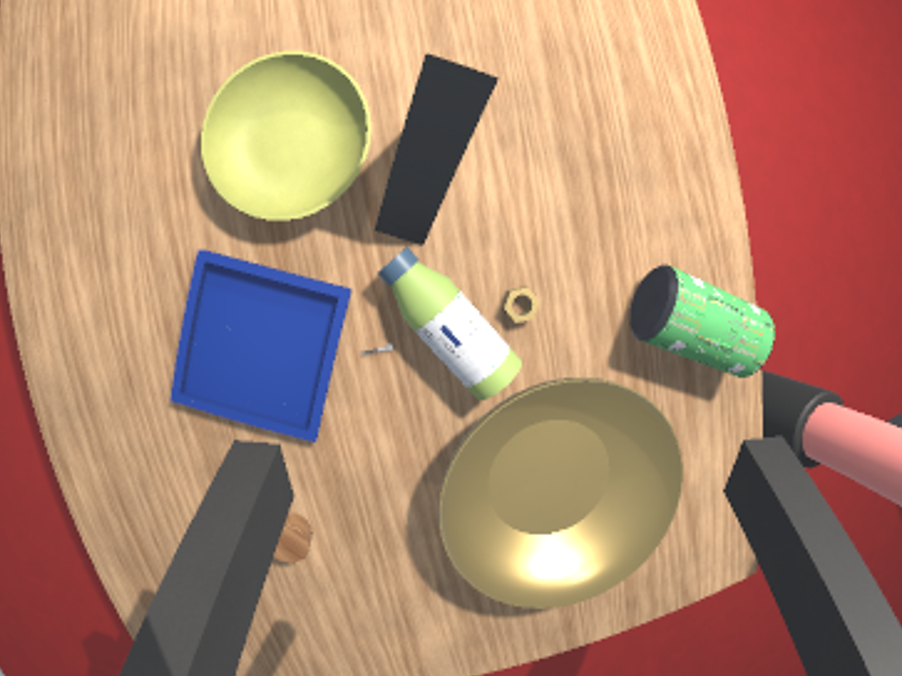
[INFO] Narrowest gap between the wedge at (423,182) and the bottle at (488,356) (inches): 0.5
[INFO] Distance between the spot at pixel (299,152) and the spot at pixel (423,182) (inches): 4.6
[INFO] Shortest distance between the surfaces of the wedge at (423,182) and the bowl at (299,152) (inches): 0.8
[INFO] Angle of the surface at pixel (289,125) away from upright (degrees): 90
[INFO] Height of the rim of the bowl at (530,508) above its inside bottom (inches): 2.0
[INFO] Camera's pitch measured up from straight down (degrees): 11
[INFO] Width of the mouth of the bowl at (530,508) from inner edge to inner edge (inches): 8.2
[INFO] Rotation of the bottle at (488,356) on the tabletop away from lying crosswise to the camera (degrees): 49
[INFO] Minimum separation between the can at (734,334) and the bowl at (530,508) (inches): 1.6
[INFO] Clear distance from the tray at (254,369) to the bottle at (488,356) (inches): 1.0
